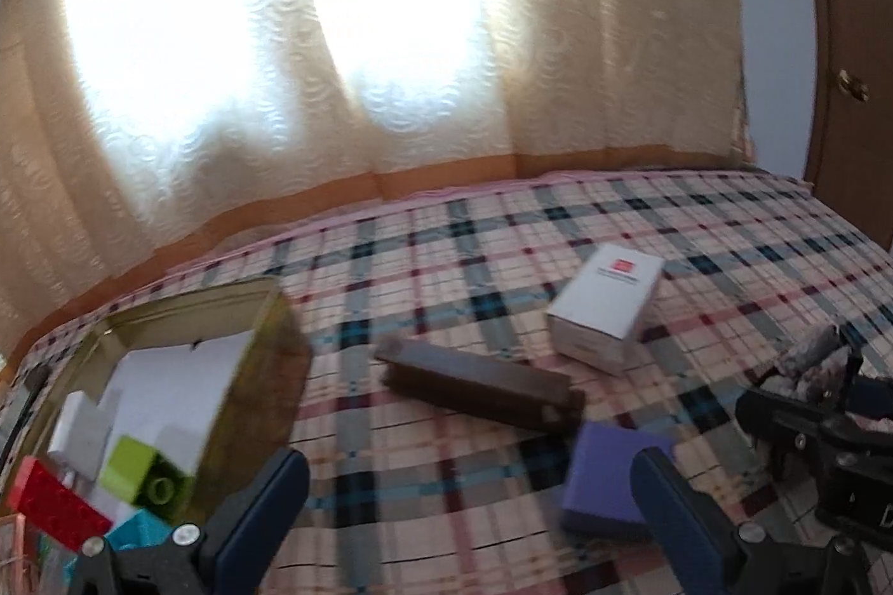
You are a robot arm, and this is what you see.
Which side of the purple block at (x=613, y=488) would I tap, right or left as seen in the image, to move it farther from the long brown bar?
left
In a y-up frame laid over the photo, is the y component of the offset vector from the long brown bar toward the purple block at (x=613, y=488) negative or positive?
negative
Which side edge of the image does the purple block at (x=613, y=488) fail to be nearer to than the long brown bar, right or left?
left
